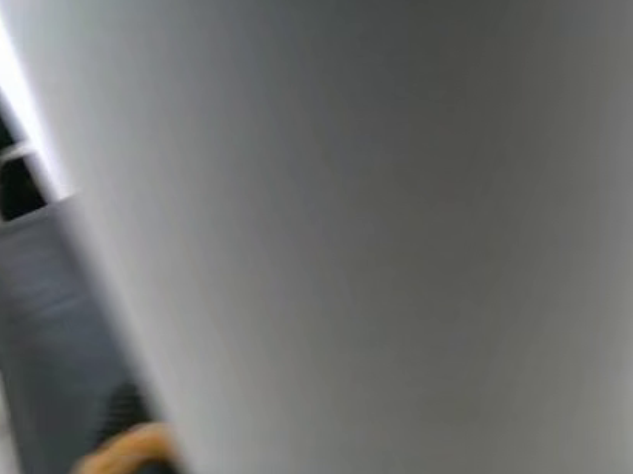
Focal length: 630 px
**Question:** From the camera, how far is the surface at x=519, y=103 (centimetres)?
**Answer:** Approx. 4.1 centimetres.

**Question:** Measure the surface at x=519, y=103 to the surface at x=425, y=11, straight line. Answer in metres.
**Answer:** Approx. 0.009 metres.

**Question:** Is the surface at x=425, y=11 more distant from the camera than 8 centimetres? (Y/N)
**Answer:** N.

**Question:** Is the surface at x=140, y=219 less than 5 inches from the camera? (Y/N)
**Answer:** Y.

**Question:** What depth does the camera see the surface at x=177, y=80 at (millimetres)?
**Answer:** Approx. 44 millimetres.

